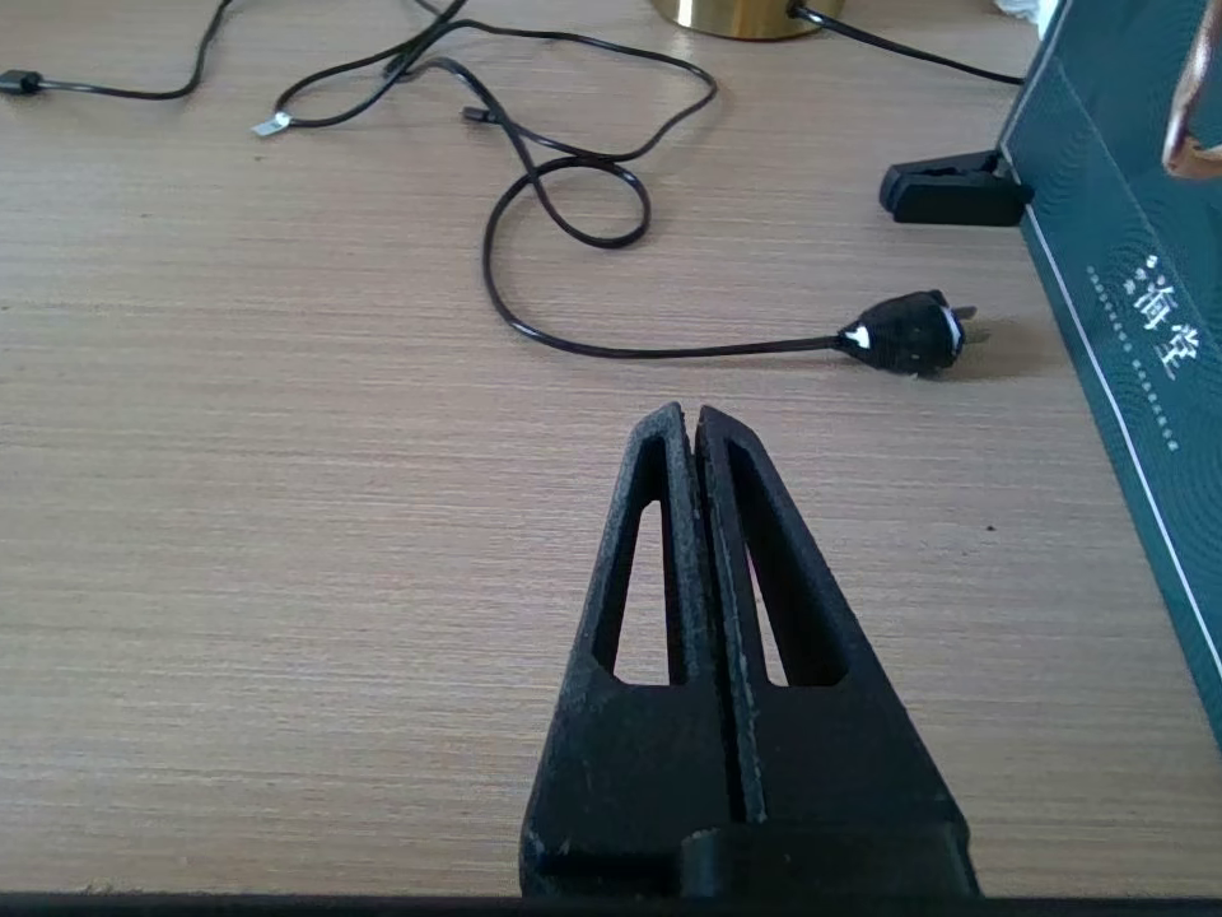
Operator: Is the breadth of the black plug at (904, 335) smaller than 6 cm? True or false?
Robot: true
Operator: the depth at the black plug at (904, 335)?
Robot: 33.9 cm
